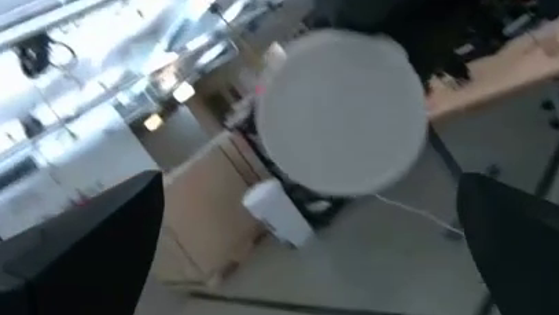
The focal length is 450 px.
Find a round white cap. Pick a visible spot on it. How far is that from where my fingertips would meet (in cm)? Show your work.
Where the fingertips would meet: pixel (321, 195), depth ≈ 11.0 cm
Round white cap: pixel (341, 113), depth ≈ 11.5 cm
Ahead = object depth - fingertip depth = 11.5 - 11.0 = 0.5 cm
Right of the fingertips ≈ 0.6 cm
Down from the fingertips ≈ -2.0 cm
Straight-line distance = sqrt(ahead^2 + right^2 + down^2) = sqrt(0.5^2 + 0.6^2 + (-2.0)^2) = 2.1 cm
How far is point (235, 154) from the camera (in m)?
4.572
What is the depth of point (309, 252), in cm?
379.6
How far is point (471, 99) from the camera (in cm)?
216.8
